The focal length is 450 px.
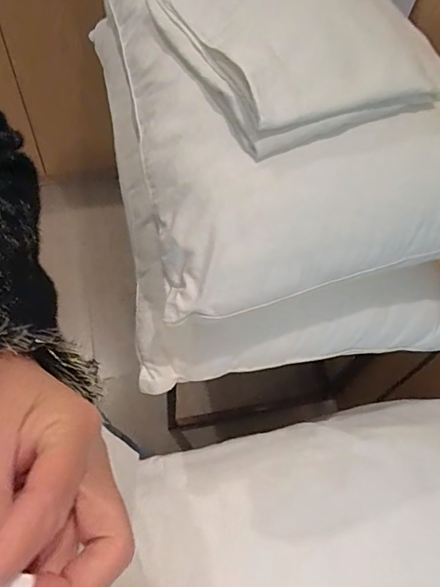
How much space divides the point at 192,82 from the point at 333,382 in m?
0.807

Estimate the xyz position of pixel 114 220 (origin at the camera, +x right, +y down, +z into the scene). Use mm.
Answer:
(-347, -238, 1432)

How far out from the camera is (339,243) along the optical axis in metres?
0.400

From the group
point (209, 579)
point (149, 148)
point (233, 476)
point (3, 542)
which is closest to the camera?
point (3, 542)

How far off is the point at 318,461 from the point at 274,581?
0.437ft

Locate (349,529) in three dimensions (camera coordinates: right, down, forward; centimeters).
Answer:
(14.0, 25.7, 52.8)

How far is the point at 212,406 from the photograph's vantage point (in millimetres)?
1117

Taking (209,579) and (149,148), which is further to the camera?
(209,579)

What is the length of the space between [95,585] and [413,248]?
378mm

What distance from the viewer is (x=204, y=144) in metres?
0.397

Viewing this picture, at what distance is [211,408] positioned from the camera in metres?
1.119

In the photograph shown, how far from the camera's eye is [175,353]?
0.460m

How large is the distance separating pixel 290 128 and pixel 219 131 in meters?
0.063

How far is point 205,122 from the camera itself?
0.403 metres

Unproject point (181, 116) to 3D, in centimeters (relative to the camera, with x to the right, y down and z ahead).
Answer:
(-3.7, -16.9, 41.5)

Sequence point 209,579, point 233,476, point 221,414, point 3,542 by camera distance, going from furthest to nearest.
point 221,414 → point 233,476 → point 209,579 → point 3,542

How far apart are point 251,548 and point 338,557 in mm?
94

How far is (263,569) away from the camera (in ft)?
1.644

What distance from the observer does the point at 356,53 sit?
390mm

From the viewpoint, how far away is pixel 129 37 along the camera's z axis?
0.507m

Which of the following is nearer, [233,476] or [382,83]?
[382,83]

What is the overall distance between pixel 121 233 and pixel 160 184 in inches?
41.73

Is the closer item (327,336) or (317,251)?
(317,251)
